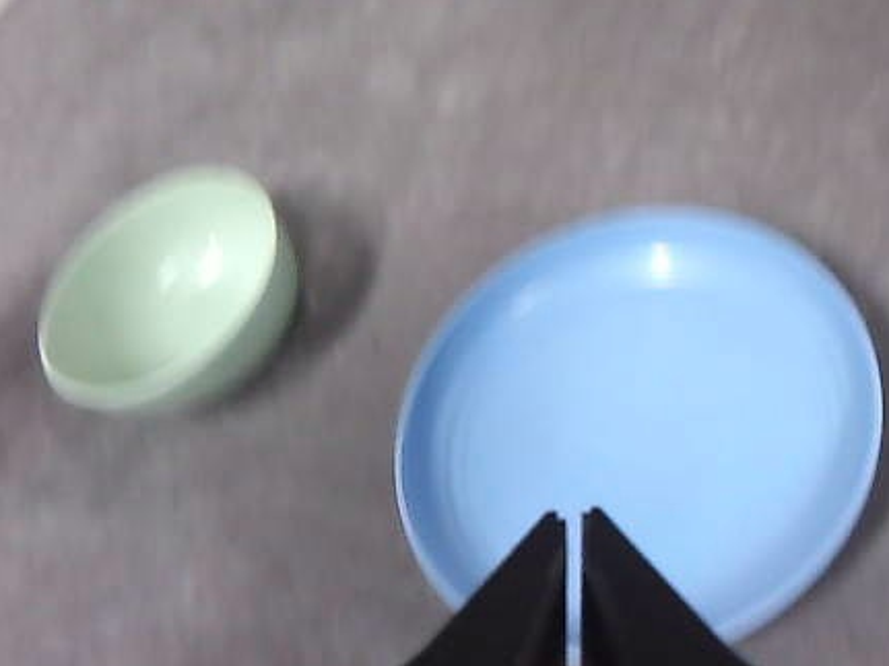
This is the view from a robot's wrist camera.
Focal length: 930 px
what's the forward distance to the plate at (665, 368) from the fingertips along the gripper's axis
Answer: approx. 0.260m
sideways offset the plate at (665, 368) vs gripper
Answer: right by 0.041m
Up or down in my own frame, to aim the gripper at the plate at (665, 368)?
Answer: down
